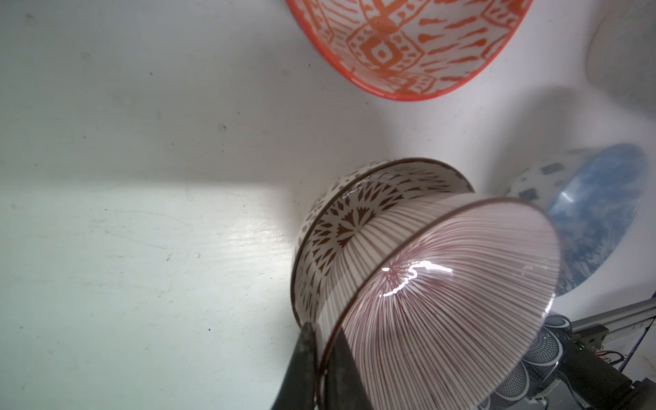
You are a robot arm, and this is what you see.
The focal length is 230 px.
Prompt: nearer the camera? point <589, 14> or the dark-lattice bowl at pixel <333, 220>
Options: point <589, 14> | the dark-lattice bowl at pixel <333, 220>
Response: the dark-lattice bowl at pixel <333, 220>

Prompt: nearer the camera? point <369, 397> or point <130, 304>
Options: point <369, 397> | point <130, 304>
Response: point <369, 397>

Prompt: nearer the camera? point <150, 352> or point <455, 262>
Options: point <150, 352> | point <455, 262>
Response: point <455, 262>

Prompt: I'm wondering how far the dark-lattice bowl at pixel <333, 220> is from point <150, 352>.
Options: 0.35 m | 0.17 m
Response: 0.17 m

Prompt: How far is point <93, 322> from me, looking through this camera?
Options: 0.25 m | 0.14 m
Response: 0.14 m

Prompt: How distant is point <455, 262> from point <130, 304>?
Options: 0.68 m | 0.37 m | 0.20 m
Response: 0.20 m

